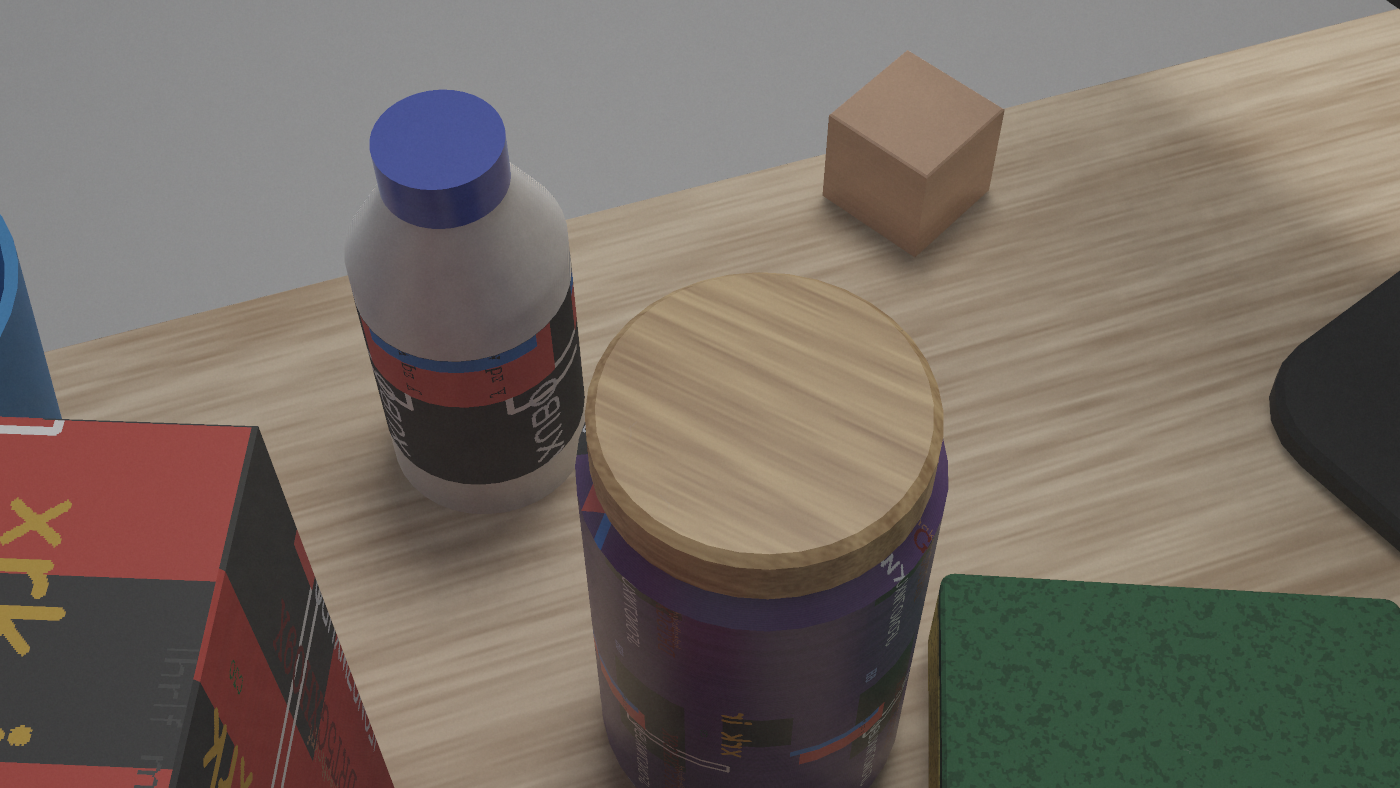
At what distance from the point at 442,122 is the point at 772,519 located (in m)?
0.132

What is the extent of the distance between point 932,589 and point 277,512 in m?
0.207

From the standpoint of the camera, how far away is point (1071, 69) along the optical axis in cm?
154.1

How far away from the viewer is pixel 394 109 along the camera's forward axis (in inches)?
15.50

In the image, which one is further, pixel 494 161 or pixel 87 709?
pixel 494 161

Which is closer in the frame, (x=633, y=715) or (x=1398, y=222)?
(x=633, y=715)

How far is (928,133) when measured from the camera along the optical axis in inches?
19.62

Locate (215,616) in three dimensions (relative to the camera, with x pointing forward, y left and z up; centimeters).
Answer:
(26.6, 7.3, -3.4)

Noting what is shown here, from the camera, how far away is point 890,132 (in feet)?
1.636

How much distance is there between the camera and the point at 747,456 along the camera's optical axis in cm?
32.3

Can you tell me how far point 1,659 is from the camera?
26.1cm

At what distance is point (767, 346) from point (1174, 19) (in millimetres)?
1345

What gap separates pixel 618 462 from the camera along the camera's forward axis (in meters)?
0.323

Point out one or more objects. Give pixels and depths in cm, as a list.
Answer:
- jar (758, 532): 31.4 cm

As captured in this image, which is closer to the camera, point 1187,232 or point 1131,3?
point 1187,232

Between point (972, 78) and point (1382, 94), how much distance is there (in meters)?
0.996

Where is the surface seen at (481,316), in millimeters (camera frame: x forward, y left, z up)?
(402, 50, 18)

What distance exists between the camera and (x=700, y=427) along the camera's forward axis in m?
0.327
